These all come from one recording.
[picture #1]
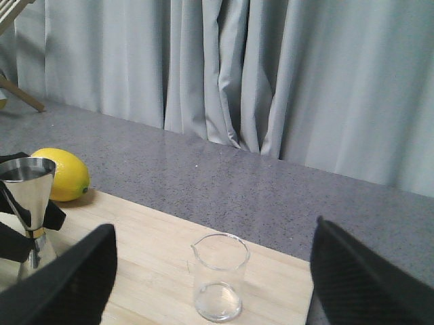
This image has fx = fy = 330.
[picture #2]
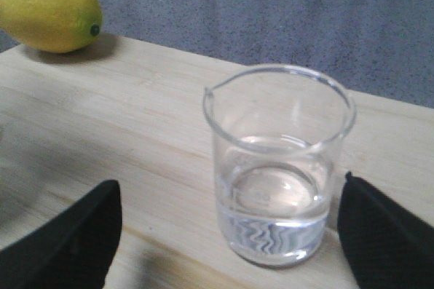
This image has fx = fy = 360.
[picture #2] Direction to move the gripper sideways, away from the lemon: right.
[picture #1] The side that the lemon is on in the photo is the left.
